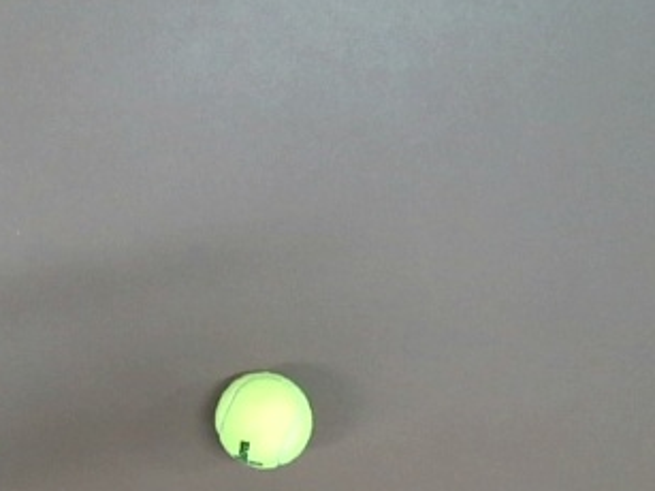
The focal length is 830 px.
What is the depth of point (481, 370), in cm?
60.7
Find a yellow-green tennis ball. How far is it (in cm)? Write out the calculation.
Location: (265, 419)
Edges: (216, 420), (312, 420)
Apparent size = 312 - 216 = 96 px
Actual size ≈ 6.6 cm
Depth = focal length × actual size / apparent size = 830 × 6.6 / 96 = 57.1 cm
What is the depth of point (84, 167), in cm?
56.8
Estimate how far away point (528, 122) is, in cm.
55.9
